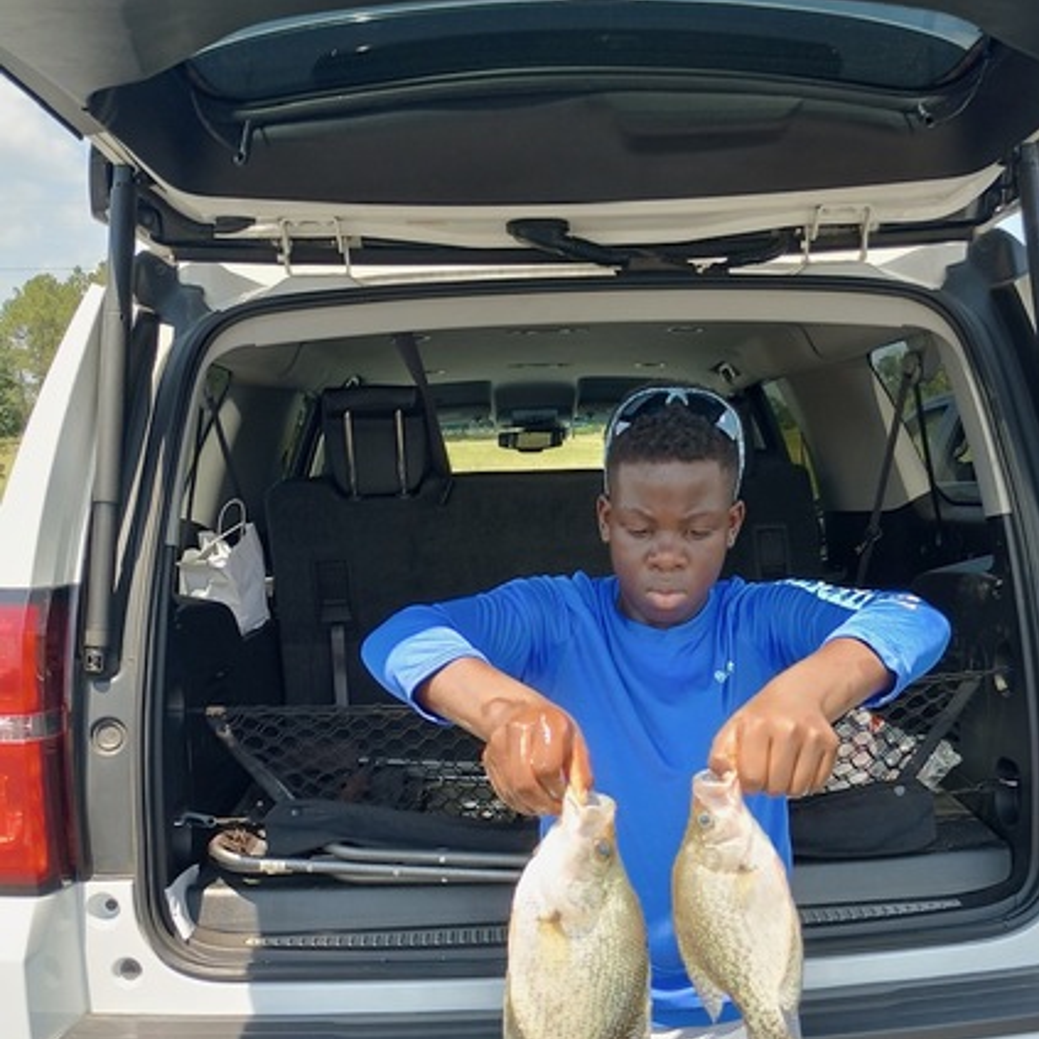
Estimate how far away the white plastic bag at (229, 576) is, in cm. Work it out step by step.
Edge pixels: (241, 501), (241, 635)
Physical size ≈ 35.3 cm
Size in pixels = 635 - 501 = 134 px
Focal length ≈ 1290 px
Distance from the camera = focal length * physical size / size in pixels = 1290 * 35.3 / 134 = 339.8 cm
